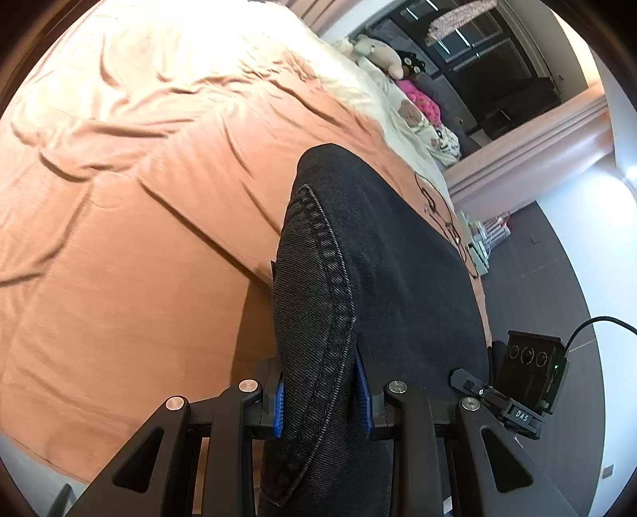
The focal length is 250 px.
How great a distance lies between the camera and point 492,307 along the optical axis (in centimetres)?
164.5

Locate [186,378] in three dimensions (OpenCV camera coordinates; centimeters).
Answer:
(-11.2, 8.8, 17.3)

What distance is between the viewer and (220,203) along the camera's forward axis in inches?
10.78

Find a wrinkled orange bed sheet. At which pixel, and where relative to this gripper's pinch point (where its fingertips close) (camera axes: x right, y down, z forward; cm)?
(120, 239), offset (-18.8, -6.9, 4.4)

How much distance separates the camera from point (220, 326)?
217mm

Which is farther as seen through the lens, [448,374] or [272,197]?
[272,197]

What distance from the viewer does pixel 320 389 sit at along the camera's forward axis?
0.083 meters

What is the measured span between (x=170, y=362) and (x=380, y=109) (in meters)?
1.102

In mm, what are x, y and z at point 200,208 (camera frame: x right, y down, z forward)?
(-135, -76, 251)

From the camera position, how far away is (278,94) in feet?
1.528

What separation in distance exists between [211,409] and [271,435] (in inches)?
0.83

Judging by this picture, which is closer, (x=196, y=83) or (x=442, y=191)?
(x=196, y=83)

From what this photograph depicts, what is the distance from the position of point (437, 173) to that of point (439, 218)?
719 mm

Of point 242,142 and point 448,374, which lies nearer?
point 448,374

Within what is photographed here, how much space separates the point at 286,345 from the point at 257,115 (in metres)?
0.473

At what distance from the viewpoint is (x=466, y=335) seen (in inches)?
8.19

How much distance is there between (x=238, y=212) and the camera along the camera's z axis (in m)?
0.287

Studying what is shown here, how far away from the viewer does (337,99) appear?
2.257 ft
